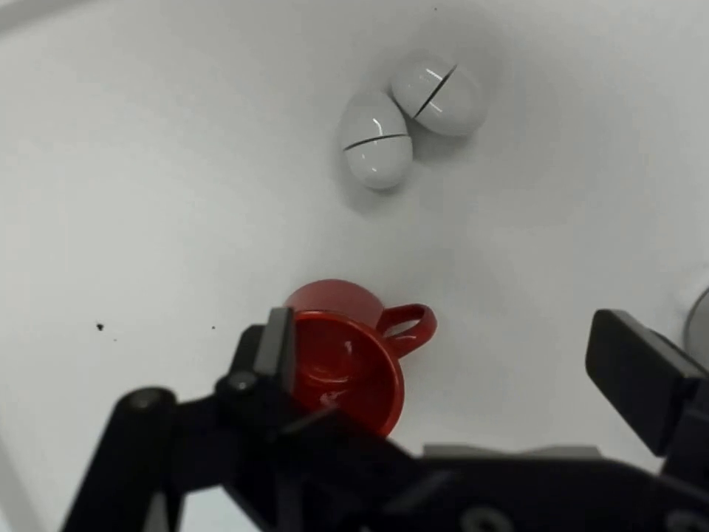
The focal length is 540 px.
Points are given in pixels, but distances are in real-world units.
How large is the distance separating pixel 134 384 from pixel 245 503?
326 millimetres

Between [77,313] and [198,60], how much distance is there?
0.663ft

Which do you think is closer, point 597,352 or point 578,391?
point 597,352

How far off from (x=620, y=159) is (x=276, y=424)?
0.996ft

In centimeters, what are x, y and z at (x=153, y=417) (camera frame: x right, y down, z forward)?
(-3.8, 2.9, 10.2)

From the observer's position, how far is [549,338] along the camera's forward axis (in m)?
0.359

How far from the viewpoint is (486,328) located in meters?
0.363

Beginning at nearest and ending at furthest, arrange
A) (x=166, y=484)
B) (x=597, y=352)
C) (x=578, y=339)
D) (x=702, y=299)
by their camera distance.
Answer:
(x=166, y=484), (x=597, y=352), (x=702, y=299), (x=578, y=339)

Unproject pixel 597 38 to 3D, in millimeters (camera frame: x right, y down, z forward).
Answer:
(140, -132, 318)

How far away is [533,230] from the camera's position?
0.346 m

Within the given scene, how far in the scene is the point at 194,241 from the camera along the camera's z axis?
1.219ft

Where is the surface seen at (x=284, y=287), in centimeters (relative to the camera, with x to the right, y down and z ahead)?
(-4.8, 1.5, 37.3)

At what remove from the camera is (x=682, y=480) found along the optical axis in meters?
0.085

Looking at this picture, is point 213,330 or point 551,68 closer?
point 551,68

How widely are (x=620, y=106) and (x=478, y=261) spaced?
0.402 ft

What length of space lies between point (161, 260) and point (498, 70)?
254 millimetres

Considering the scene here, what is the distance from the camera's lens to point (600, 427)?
36.4 cm

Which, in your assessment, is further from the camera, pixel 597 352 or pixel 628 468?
pixel 597 352

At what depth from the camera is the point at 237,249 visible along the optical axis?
370 mm

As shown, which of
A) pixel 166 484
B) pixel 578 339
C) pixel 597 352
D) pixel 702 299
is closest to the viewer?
pixel 166 484

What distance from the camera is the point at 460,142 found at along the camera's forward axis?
1.110 ft

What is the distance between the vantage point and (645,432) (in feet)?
0.449

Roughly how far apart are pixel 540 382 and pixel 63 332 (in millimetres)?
344
